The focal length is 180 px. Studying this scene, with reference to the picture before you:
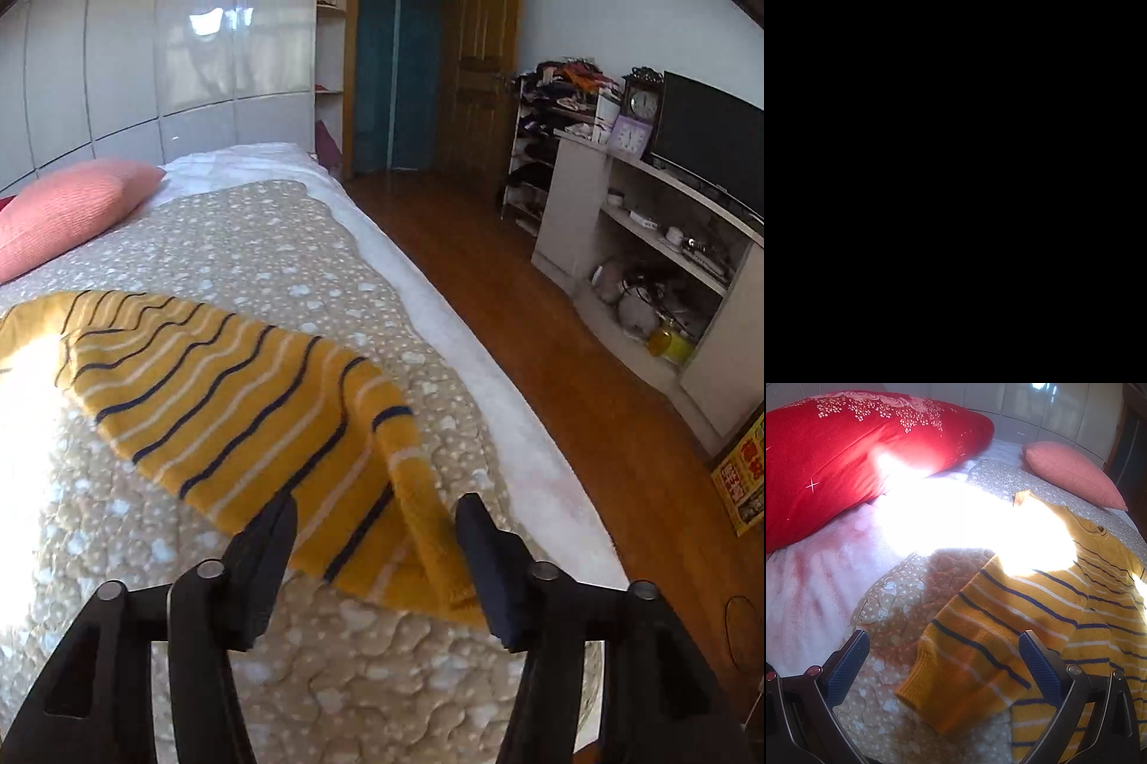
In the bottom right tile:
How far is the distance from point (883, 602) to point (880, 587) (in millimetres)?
19

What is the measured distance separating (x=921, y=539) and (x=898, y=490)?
0.16 meters

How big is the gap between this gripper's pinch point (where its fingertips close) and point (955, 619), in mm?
29

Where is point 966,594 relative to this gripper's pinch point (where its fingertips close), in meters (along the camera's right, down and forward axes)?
(0.019, -0.018, 0.050)

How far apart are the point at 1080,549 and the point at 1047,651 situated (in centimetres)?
29.0

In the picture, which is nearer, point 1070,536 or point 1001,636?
point 1001,636

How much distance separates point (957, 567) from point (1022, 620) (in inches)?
3.78

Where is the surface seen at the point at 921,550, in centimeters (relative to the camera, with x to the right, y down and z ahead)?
(-4.4, -2.8, 22.2)

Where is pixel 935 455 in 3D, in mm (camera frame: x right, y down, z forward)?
(-37, -237, 303)

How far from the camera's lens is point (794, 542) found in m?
0.21

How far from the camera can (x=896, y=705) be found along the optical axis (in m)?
0.11

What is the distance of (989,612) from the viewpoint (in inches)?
6.69

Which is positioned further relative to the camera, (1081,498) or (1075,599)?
(1081,498)

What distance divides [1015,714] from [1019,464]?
791mm

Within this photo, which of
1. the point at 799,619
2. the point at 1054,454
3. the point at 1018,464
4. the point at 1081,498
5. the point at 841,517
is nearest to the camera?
the point at 799,619

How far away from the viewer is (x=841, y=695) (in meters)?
0.06

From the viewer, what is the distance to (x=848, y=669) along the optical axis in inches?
2.76

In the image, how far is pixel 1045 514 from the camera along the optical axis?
345 mm

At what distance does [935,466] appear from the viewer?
335mm

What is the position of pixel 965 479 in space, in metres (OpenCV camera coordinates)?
(0.023, -0.223, 0.388)

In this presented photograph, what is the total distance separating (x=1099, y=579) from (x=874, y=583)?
0.35m

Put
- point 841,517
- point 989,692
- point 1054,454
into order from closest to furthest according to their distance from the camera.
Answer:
1. point 989,692
2. point 841,517
3. point 1054,454

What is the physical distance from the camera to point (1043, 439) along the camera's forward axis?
4.467 ft

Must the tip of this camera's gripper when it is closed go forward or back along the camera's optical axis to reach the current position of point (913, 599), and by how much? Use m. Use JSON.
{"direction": "forward", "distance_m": 0.047}

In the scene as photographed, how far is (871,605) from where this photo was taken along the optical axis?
163 millimetres

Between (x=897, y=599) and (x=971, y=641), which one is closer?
(x=971, y=641)

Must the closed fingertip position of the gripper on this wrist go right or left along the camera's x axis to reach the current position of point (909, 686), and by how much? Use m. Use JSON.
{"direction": "left", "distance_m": 0.023}
